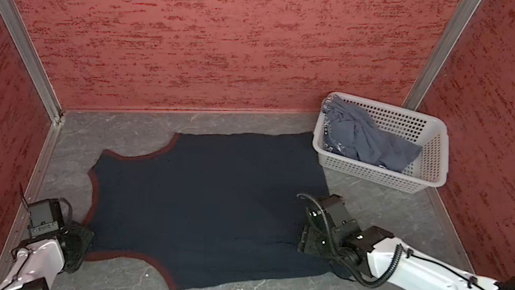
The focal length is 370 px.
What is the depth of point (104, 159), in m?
1.105
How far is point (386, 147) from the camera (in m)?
1.091
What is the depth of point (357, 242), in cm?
64.0
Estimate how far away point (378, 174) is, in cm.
100.4
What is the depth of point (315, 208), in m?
0.709
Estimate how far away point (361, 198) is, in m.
1.040
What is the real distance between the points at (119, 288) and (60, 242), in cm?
28.5
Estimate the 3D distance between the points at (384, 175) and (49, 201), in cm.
84.2
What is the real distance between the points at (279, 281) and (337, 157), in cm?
36.8
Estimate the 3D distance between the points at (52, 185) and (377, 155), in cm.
93.4
